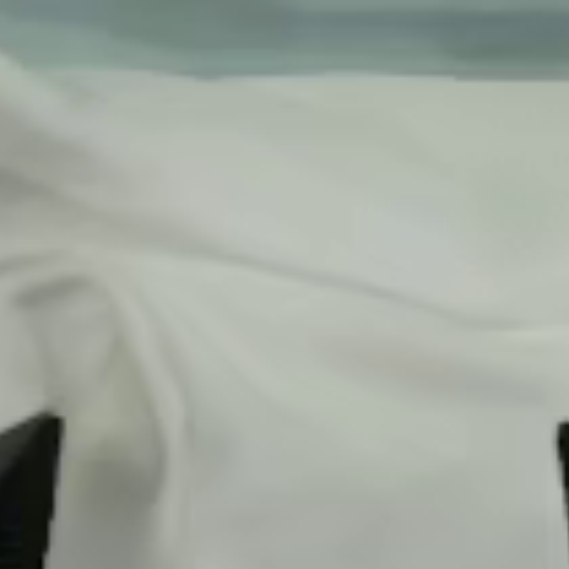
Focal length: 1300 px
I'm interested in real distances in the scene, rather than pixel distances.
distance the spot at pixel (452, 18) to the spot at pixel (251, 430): 95 mm
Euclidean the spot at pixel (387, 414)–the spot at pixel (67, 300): 96 mm
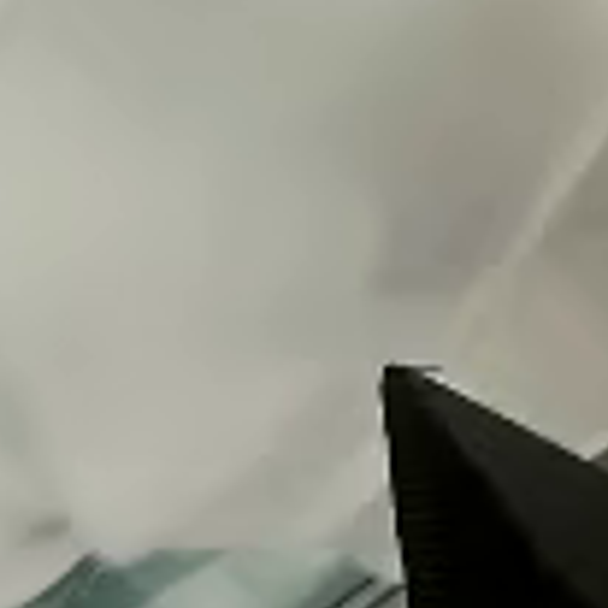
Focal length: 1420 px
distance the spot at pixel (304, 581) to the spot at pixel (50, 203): 186 mm
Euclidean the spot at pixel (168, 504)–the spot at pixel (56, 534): 36 mm
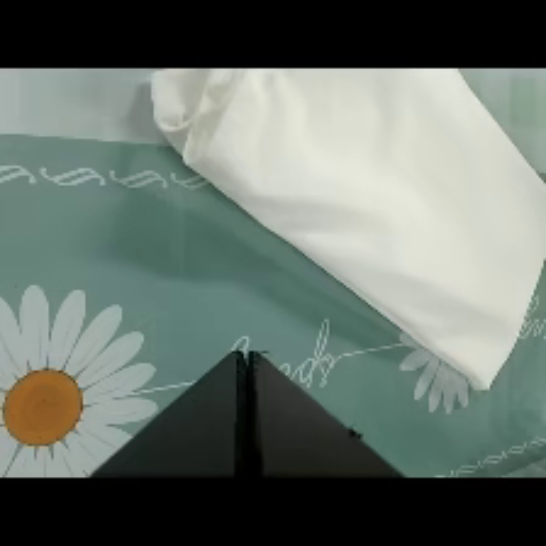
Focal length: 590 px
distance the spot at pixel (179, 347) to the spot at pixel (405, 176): 195 mm
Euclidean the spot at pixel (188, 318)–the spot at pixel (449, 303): 196 mm
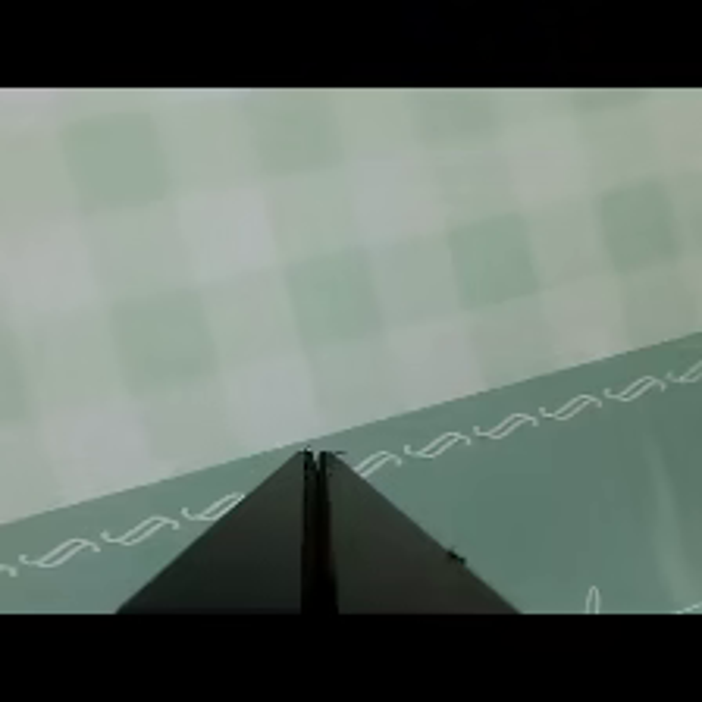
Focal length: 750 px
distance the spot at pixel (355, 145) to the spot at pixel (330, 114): 19 mm
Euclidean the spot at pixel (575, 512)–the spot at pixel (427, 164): 184 mm
